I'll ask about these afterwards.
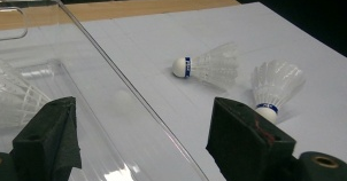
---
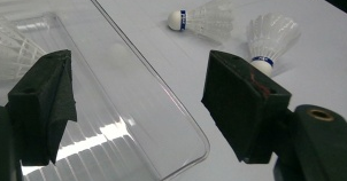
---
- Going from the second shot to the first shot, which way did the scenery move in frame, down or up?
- Down
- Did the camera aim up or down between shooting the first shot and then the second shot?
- Down
